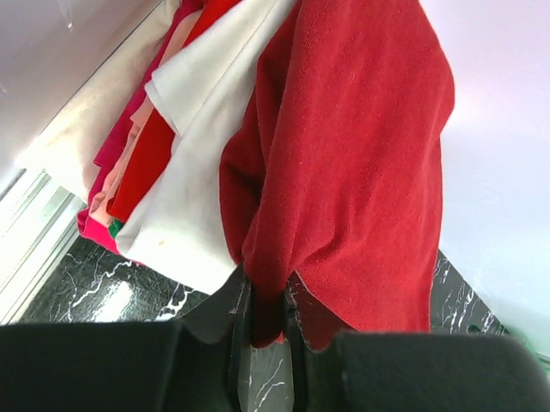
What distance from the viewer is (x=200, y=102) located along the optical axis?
159 millimetres

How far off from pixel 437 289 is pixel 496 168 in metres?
0.344

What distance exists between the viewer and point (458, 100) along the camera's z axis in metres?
0.320

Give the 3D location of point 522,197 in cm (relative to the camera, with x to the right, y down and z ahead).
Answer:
(30.5, -1.4, 41.0)

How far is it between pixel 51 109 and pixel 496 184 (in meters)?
0.467

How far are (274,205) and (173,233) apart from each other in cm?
6.7

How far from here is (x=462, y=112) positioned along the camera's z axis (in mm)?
332

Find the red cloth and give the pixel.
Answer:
(361,154)

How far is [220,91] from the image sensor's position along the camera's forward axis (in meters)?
0.159

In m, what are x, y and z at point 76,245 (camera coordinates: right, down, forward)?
(-0.168, 0.030, 0.279)

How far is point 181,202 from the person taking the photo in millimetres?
165

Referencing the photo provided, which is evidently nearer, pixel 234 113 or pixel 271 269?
pixel 271 269

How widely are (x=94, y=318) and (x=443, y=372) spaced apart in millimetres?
34

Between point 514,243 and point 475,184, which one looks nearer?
point 475,184

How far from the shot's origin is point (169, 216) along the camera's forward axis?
0.537 feet

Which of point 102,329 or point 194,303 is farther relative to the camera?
point 194,303

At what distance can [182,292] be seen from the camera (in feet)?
1.105

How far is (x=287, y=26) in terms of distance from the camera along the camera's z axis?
0.551 feet
